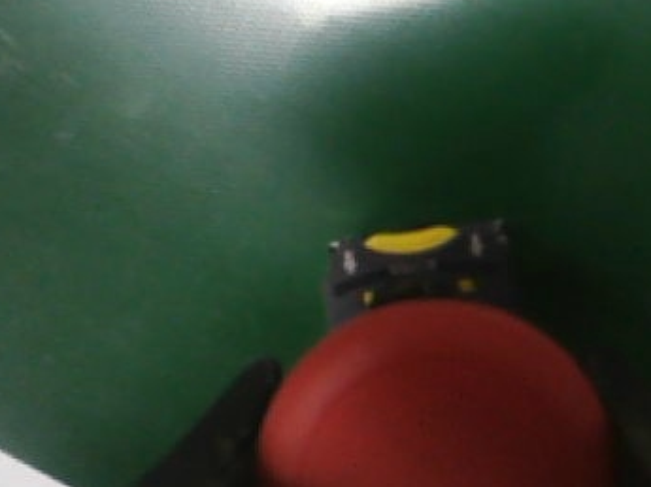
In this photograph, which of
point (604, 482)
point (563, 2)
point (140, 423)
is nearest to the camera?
point (604, 482)

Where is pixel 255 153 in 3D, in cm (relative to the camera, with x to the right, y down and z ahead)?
(-1.2, -1.6, 16.6)

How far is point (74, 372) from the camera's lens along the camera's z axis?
6.97 inches

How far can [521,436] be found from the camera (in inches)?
3.55

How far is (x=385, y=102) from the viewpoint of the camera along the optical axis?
0.162 m

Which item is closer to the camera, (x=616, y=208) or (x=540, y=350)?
(x=540, y=350)

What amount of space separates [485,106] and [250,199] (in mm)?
45

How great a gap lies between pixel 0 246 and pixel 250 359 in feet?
0.159

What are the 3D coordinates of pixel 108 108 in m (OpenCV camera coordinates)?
(-0.038, -0.024, 0.167)

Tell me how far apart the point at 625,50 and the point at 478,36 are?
2.6 centimetres

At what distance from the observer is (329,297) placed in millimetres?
120

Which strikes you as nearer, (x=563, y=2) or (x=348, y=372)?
(x=348, y=372)

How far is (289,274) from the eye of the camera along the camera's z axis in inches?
6.68

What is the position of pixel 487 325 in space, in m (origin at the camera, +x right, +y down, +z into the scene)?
(0.017, 0.009, 0.096)

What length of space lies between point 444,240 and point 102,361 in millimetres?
79

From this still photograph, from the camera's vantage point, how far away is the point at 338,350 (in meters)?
0.095

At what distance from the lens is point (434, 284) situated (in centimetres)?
11.5

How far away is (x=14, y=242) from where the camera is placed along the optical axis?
17.3cm

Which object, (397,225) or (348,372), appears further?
(397,225)

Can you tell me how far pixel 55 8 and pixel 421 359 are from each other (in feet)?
0.346

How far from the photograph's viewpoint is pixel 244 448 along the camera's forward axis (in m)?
0.094

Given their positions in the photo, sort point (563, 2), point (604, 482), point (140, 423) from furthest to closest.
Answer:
point (140, 423) > point (563, 2) > point (604, 482)
